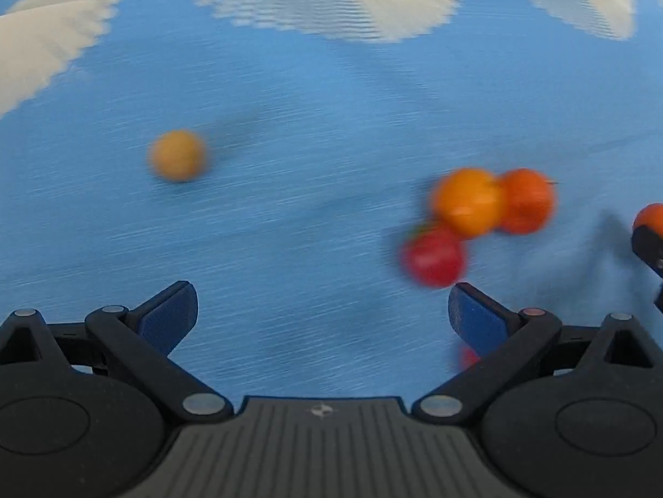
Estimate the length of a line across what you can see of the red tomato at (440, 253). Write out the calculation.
Actual span ≈ 3.0 cm
Endpoints: (413, 278), (460, 237)
Span in pixels = √((460 - 413)² + (278 - 237)²) = 62 px
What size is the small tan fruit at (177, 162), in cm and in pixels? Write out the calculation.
Actual span ≈ 2.5 cm
Endpoints: (174, 130), (180, 182)
Span in pixels = √((180 - 174)² + (182 - 130)²) = 52 px
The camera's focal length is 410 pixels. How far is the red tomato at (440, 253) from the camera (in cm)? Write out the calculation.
Distance from the camera = focal length × actual span / span in pixels = 410 × 3.0 / 62 = 19.8 cm
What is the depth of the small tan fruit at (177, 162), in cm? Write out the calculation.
Distance from the camera = focal length × actual span / span in pixels = 410 × 2.5 / 52 = 19.7 cm
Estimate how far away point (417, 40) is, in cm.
26.4
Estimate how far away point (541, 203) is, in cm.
19.2
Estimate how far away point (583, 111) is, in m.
0.26
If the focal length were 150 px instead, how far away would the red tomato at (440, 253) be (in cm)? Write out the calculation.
Distance from the camera = focal length × actual span / span in pixels = 150 × 3.0 / 62 = 7.3 cm
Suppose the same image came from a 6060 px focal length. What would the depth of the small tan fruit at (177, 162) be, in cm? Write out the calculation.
Distance from the camera = focal length × actual span / span in pixels = 6060 × 2.5 / 52 = 291.3 cm
